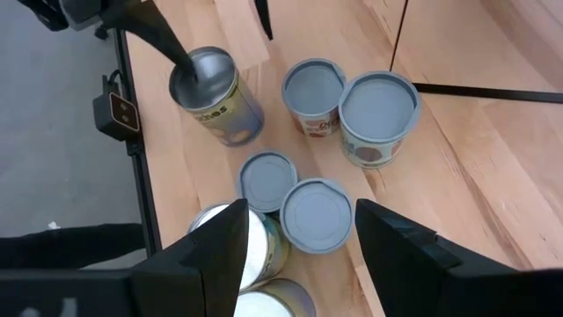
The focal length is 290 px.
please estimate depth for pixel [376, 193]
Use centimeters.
29.3
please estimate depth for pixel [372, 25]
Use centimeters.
35.3
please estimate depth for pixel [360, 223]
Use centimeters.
10.2
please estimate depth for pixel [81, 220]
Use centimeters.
129.4
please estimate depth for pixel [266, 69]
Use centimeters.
36.7
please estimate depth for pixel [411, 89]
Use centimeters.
23.1
